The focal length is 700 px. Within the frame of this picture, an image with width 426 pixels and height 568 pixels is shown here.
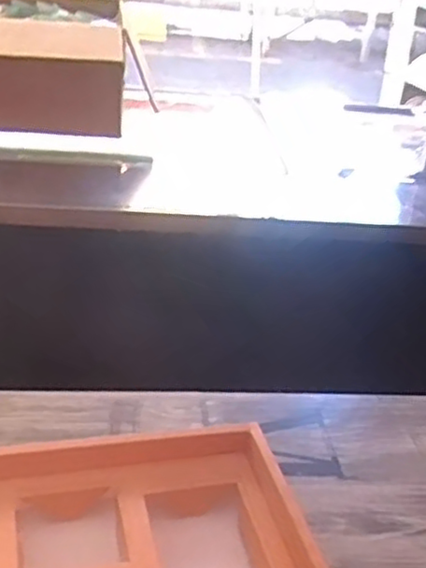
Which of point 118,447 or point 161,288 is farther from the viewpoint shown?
point 161,288

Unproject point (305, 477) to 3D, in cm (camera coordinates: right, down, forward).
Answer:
(9.5, 19.9, 69.7)

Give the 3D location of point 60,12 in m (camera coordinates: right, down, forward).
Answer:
(-0.321, -0.564, 1.539)

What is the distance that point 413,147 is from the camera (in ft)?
6.996

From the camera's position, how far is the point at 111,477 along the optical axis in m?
0.616

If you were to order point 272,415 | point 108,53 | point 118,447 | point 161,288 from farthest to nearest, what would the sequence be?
1. point 161,288
2. point 108,53
3. point 272,415
4. point 118,447

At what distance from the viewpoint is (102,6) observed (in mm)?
1581

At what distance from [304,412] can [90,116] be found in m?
0.749

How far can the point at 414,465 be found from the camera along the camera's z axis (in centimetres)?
71.7

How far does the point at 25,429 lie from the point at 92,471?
0.143 m

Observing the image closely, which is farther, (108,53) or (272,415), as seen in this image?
(108,53)

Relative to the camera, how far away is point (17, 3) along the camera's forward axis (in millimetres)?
1525

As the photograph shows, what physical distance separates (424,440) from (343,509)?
0.517ft

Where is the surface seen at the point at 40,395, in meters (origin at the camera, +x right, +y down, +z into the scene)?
(-0.191, 0.124, 0.765)

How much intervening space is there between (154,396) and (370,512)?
0.272m

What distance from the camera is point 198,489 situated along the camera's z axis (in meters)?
0.615

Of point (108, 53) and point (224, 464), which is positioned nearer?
point (224, 464)

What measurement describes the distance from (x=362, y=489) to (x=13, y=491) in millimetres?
338

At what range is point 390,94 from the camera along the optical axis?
2.716 meters

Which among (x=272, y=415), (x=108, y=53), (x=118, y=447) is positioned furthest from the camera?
(x=108, y=53)

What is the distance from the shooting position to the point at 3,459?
0.597 m

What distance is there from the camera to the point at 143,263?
5.297 feet

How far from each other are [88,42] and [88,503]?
774mm
